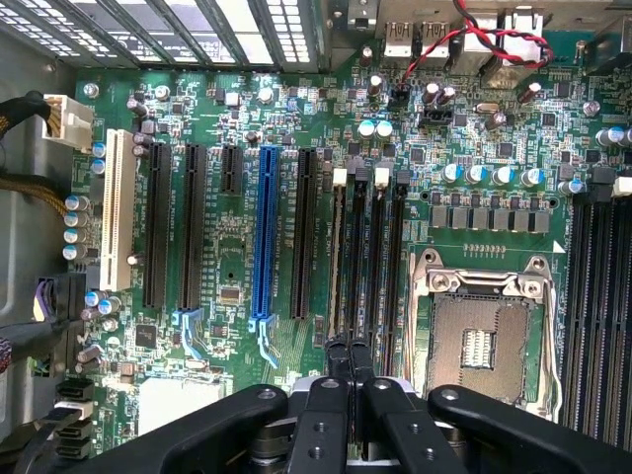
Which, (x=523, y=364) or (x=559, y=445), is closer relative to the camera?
(x=559, y=445)

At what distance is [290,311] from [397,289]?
0.06 metres

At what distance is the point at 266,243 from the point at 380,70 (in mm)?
110

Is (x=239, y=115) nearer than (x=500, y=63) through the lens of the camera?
No

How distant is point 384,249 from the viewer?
0.20 m

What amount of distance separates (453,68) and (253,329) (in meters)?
0.17

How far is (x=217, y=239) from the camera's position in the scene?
21.4 cm

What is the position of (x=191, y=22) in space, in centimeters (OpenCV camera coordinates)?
(-5.4, -9.5, 16.6)

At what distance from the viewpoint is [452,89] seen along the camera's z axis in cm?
19.2

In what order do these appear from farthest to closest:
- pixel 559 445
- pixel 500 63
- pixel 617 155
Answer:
pixel 617 155 → pixel 500 63 → pixel 559 445

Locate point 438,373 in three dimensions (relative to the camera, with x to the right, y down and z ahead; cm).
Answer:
(6.5, 7.0, 20.4)

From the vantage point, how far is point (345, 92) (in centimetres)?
20.8

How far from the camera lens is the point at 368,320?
0.675ft

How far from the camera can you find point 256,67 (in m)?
0.21

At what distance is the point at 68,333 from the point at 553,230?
0.26m

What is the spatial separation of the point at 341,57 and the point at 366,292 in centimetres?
12.8

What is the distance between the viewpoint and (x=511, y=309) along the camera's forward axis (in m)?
0.20

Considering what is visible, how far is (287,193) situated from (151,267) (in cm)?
8.4

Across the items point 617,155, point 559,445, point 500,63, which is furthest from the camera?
point 617,155

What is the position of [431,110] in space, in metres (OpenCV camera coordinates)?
(0.058, -0.066, 0.195)

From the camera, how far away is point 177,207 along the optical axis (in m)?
0.21

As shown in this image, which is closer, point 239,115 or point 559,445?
point 559,445

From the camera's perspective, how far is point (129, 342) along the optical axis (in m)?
0.22
